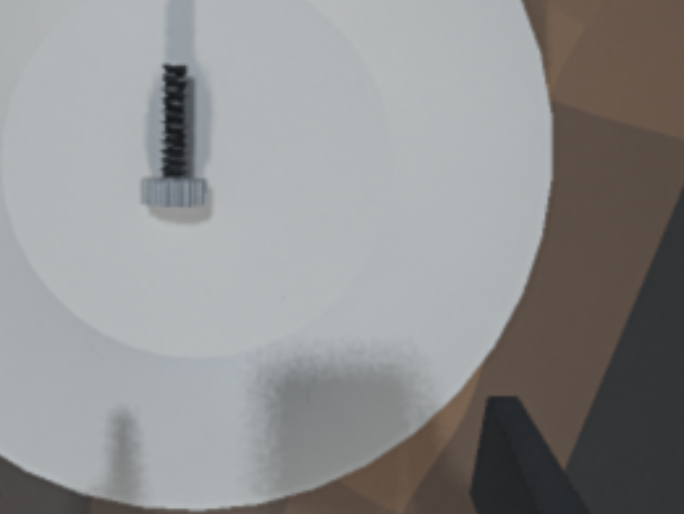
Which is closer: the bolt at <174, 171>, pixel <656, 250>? The bolt at <174, 171>.
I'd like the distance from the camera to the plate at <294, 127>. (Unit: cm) 22.9 cm.
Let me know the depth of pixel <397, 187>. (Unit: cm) 23.7 cm.
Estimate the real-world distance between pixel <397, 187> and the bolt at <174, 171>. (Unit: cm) 6.7 cm.
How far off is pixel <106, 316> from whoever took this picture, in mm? 228 mm.
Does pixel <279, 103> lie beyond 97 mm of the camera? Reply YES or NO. YES.
